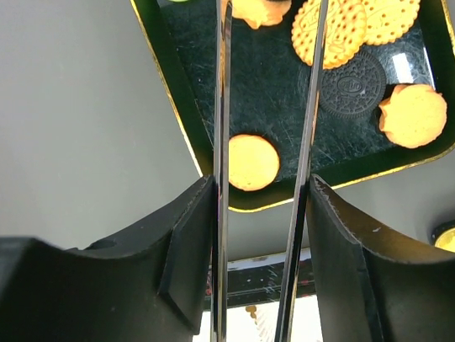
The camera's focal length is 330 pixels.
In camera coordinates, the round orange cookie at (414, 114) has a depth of 211 millimetres.
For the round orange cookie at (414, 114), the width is 40 millimetres.
